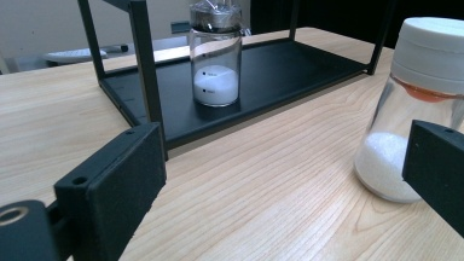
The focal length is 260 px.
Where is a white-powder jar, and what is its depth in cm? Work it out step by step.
Position in the image: (423, 103)
Edges: (374, 192), (460, 20)
Size in the image = sqrt((460 - 374)^2 + (192 - 20)^2) = 192 px
Real size: about 16.5 cm
Depth = focal length * real size / size in the image = 260 * 16.5 / 192 = 22.3 cm
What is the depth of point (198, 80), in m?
0.363
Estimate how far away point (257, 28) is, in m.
1.661
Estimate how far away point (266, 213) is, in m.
0.237
